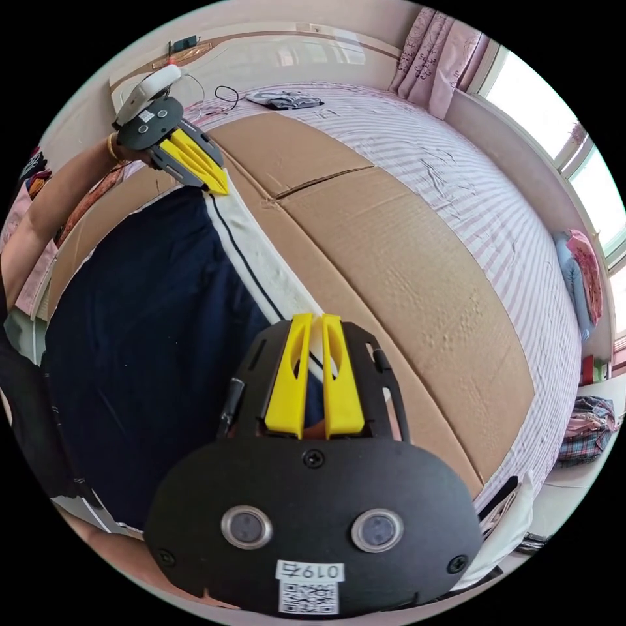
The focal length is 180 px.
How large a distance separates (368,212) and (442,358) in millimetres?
315

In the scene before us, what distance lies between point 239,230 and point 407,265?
30.1 cm

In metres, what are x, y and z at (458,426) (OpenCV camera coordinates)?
(0.264, 0.198, 0.236)

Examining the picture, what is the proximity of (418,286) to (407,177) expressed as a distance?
1.251 ft

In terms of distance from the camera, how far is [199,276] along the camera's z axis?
23.9 centimetres

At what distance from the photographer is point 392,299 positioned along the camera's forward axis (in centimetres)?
28.3

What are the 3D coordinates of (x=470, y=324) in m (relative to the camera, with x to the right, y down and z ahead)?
(0.315, 0.012, 0.289)

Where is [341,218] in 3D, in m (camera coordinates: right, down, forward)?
(0.053, -0.192, 0.322)

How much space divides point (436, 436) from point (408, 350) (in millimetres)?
165

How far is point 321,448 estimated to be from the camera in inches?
1.85

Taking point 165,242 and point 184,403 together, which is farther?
point 165,242

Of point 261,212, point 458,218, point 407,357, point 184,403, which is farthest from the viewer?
point 458,218

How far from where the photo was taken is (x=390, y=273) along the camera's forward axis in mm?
296

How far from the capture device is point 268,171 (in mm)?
351

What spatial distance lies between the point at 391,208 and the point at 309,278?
0.871ft

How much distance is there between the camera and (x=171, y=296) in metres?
0.230

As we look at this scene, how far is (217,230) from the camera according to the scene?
26.3 cm

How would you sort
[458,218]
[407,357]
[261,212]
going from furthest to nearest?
1. [458,218]
2. [261,212]
3. [407,357]

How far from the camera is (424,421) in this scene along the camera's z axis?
9.29 inches

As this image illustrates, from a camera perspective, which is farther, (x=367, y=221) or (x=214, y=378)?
(x=367, y=221)

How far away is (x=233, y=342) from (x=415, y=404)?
0.285 m

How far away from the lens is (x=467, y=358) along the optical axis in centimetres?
27.1
